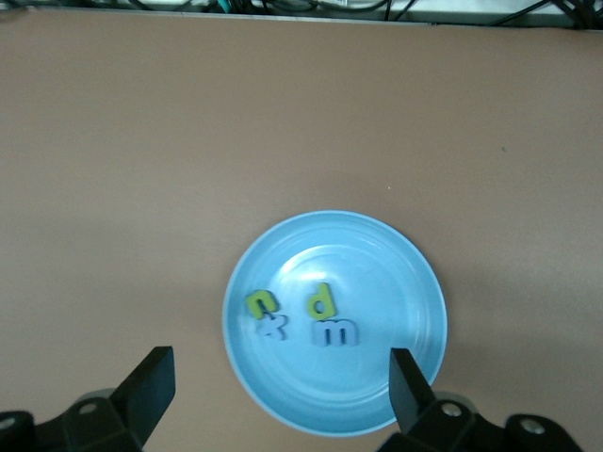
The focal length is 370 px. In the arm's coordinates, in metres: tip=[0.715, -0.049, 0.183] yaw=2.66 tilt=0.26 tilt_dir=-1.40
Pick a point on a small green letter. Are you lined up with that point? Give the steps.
Small green letter: at (321, 313)
Going straight down, the gripper lands at: (324, 318)
Offset right in the image ≈ -0.003 m
Offset up in the image ≈ 0.005 m
Image right, in the arm's axes = (cos(yaw), sin(yaw)) = (cos(2.66), sin(2.66)) = (-0.886, 0.463)
Image up, in the arm's axes = (-sin(yaw), cos(yaw)) = (-0.463, -0.886)
Move = offset right × image right + offset up × image up = -0.003 × (-0.886, 0.463) + 0.005 × (-0.463, -0.886) = (0.000, -0.006) m
New position = tip + move = (0.715, -0.049) + (0.000, -0.006) = (0.715, -0.055) m
Distance to move = √(0.000² + (-0.006)²) = 0.006 m
Lined up (within 0.02 m)? 0.006 < 0.02, so yes
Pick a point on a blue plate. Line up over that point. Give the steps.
Blue plate: at (313, 364)
Going straight down, the gripper lands at: (324, 318)
Offset right in the image ≈ -0.011 m
Offset up in the image ≈ -0.043 m
Image right, in the arm's axes = (cos(yaw), sin(yaw)) = (cos(2.66), sin(2.66)) = (-0.886, 0.463)
Image up, in the arm's axes = (-sin(yaw), cos(yaw)) = (-0.463, -0.886)
Move = offset right × image right + offset up × image up = -0.011 × (-0.886, 0.463) + (-0.043) × (-0.463, -0.886) = (0.030, 0.033) m
New position = tip + move = (0.715, -0.049) + (0.030, 0.033) = (0.745, -0.016) m
Distance to move = √(0.030² + 0.033²) = 0.045 m
Already lined up (within 0.02 m)? 0.045 ≥ 0.02, so no
